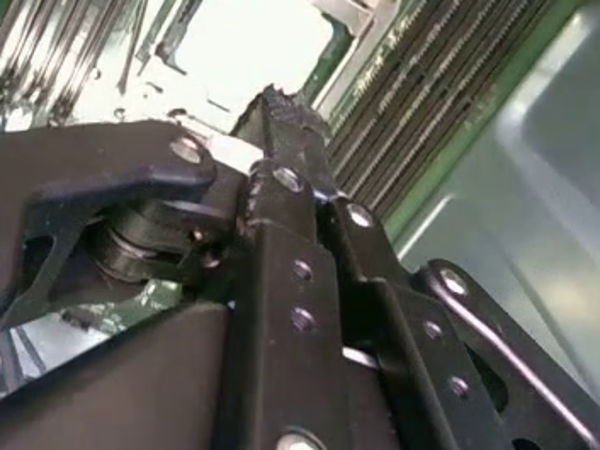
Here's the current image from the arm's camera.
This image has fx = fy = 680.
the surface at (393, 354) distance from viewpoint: 9.3 centimeters.
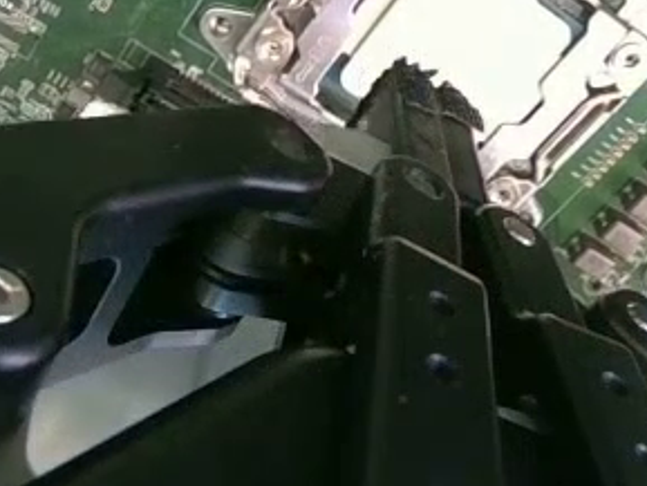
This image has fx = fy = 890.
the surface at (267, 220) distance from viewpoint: 10.6 centimeters.
